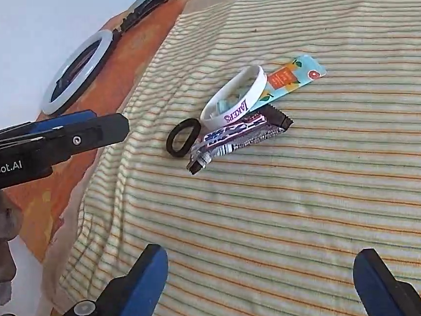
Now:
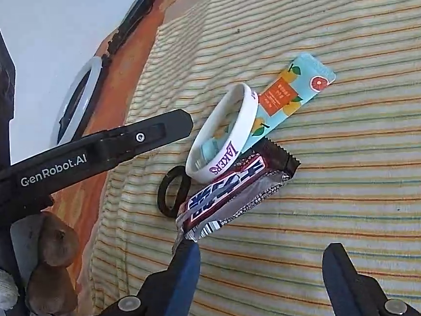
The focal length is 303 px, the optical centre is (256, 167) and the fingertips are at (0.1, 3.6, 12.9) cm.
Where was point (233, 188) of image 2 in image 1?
[241, 131]
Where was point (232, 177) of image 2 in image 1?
[240, 125]
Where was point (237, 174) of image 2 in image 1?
[244, 123]
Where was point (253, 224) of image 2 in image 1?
[250, 161]
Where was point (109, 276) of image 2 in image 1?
[103, 205]
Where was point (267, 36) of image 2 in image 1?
[278, 38]
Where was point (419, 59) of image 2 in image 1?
[387, 69]
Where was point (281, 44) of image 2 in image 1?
[288, 45]
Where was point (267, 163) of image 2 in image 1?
[268, 120]
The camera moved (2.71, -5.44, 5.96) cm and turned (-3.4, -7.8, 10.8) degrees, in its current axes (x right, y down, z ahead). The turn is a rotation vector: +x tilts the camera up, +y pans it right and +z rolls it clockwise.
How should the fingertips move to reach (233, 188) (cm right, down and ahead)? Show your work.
In image 1: (241, 131)
Lens distortion: small
Without the rotation = (241, 131) rotated by (3.4, 7.8, -10.8) degrees = (274, 112)
Parallax in y = 112 - 188 = -76 px
Pixels from centre = 112 - 167 = -55 px
Depth = (focal length * move down - pixels from centre * move ahead) / parallax = (303 * (-5.44) - (-55) * 5.96) / (-76) = (-1648.32 - (-327.8)) / (-76) = -1320.52 / (-76) = 17.4 cm
Right of the camera = (x - centre x) * depth / focal length = (233 - 256) * 17.4 / 303 = -1.3 cm
Down from the camera = (y - centre y) * depth / focal length = (188 - 167) * 17.4 / 303 = 1.2 cm
Offset = (right, down, depth) - fingertips = (-1.3, 1.2, 17.4) - (0.1, 3.6, 12.9) = (-1.4, -2.4, 4.5) cm
Between the fingers? no
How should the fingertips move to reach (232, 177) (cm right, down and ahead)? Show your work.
In image 1: (240, 125)
Lens distortion: small
Without the rotation = (240, 125) rotated by (3.4, 7.8, -10.8) degrees = (272, 106)
Parallax in y = 106 - 177 = -71 px
Pixels from centre = 106 - 167 = -61 px
Depth = (focal length * move down - pixels from centre * move ahead) / parallax = (303 * (-5.44) - (-61) * 5.96) / (-71) = (-1648.32 - (-363.56)) / (-71) = -1284.76 / (-71) = 18.1 cm
Right of the camera = (x - centre x) * depth / focal length = (232 - 256) * 18.1 / 303 = -1.4 cm
Down from the camera = (y - centre y) * depth / focal length = (177 - 167) * 18.1 / 303 = 0.6 cm
Offset = (right, down, depth) - fingertips = (-1.4, 0.6, 18.1) - (0.1, 3.6, 12.9) = (-1.5, -3.0, 5.2) cm
Between the fingers? no
